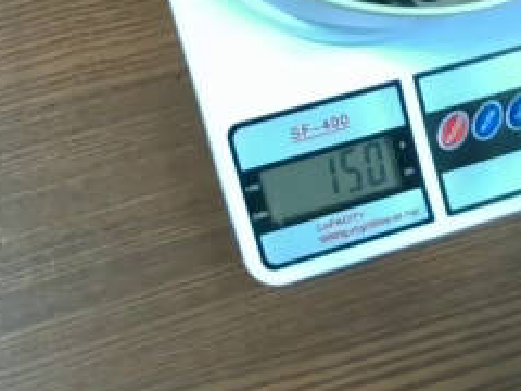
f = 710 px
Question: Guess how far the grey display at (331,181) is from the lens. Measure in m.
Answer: 0.262 meters

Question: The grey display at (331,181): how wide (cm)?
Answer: 2.0 centimeters

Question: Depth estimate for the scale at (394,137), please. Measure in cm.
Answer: 26.5 centimeters

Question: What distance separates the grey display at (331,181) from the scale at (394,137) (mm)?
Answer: 29 millimeters

